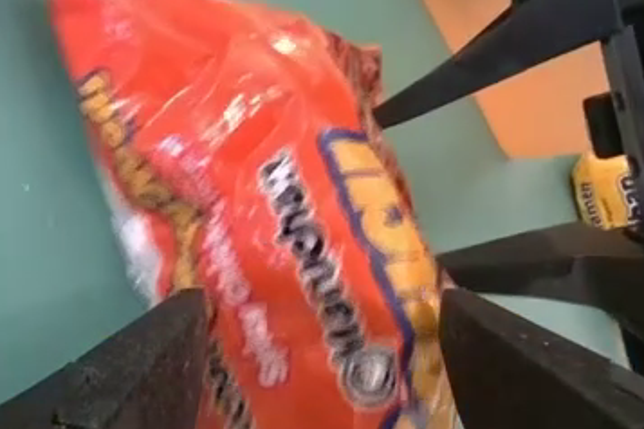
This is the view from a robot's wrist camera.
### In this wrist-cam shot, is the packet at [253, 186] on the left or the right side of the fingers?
left

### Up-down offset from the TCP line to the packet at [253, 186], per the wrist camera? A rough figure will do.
up: 22 mm

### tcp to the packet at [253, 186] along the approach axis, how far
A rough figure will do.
10 mm

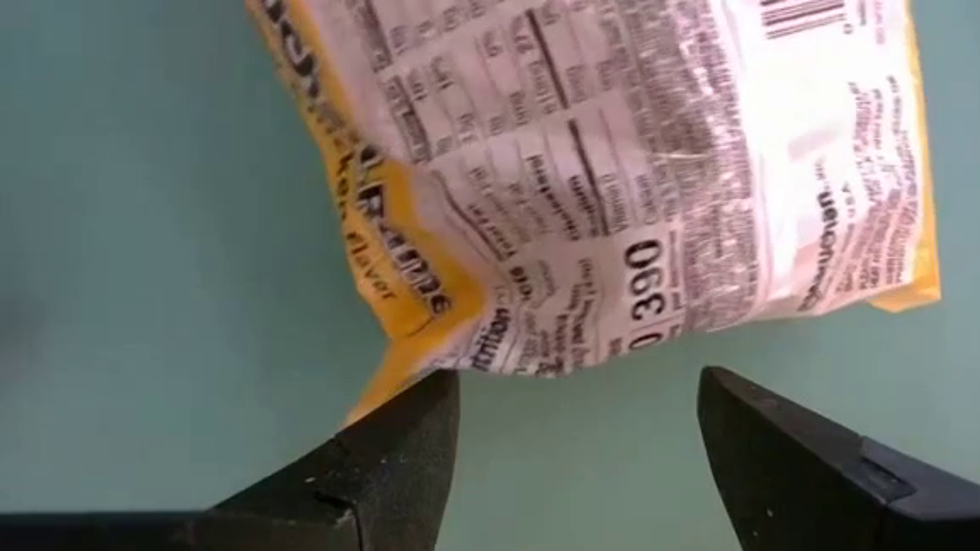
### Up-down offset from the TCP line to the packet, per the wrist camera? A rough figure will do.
up: 47 mm

